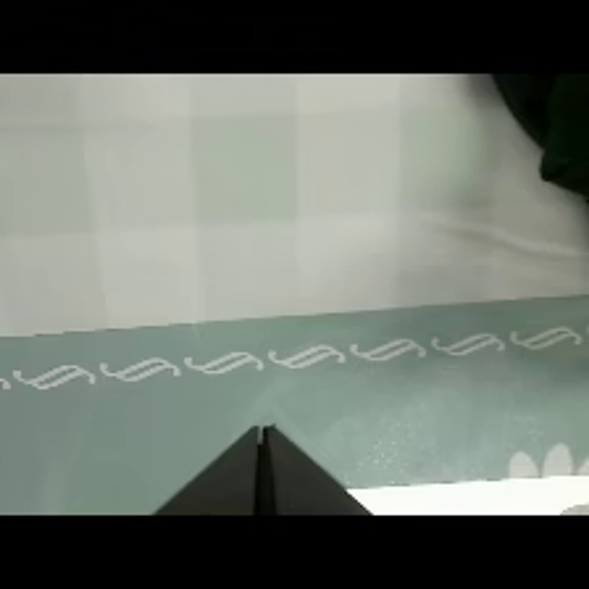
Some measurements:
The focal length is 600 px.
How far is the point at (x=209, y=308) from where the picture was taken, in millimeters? 281 millimeters
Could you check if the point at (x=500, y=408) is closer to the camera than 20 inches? Yes
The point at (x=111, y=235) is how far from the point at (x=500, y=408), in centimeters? 21.0 centimeters
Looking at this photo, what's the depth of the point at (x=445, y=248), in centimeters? 28.3 centimeters
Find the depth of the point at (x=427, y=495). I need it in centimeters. 31.5 centimeters
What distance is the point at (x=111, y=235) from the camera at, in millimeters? 264 millimeters
